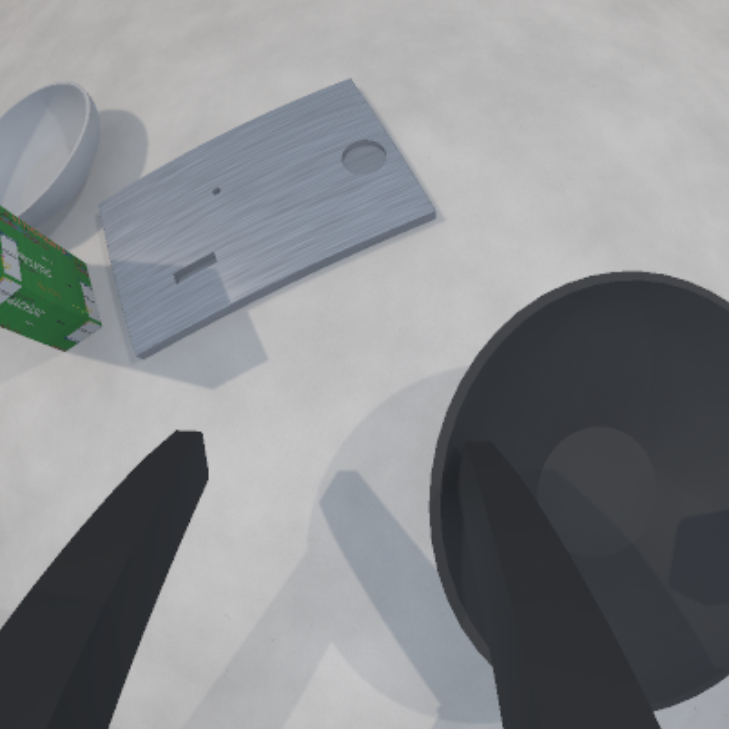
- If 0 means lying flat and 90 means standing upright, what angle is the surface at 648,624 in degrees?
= 51
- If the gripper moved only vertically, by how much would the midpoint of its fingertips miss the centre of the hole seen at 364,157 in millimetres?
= 137
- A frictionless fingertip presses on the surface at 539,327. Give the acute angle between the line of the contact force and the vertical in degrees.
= 65
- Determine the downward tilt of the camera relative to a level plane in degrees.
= 76
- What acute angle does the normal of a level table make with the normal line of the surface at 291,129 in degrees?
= 0
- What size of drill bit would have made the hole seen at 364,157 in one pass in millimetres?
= 21
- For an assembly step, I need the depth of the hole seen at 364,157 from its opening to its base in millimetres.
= 4
